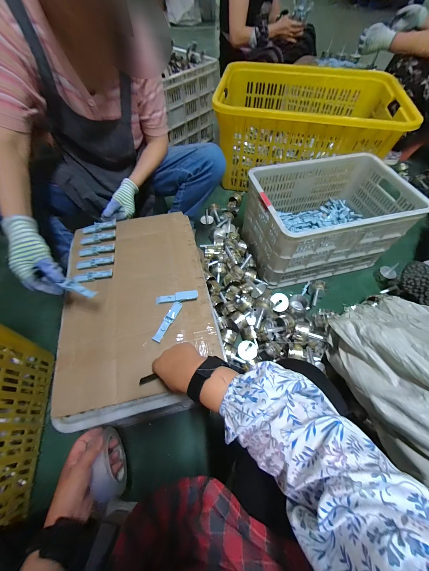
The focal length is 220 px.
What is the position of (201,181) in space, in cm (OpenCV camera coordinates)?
(-4.2, -34.8, 72.1)

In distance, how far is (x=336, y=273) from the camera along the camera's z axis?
0.926 m

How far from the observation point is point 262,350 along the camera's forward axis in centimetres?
71.8

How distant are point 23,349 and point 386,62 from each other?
2364 mm

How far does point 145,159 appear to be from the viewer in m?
0.719

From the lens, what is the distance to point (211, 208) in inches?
41.94

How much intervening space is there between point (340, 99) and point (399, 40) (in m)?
0.282

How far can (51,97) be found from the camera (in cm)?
54.7

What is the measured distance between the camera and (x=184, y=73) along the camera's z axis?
3.524 ft

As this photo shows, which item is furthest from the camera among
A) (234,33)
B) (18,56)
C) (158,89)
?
(234,33)

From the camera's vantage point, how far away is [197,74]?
1125 mm

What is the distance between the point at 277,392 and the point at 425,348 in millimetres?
456

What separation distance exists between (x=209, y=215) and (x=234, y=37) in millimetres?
1070

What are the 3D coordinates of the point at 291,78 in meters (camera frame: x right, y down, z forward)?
(0.425, -1.144, 1.193)

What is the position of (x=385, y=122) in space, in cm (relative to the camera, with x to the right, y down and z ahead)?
(66.9, -64.0, 84.4)

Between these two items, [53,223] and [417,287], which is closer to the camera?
[53,223]

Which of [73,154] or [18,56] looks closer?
[18,56]

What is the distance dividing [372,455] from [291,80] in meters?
1.659

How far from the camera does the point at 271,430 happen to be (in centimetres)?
24.1

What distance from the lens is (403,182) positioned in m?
0.772

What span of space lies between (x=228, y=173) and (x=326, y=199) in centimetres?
49.8

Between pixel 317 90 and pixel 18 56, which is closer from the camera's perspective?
pixel 18 56

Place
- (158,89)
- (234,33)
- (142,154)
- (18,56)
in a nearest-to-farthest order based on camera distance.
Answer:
(18,56) < (158,89) < (142,154) < (234,33)
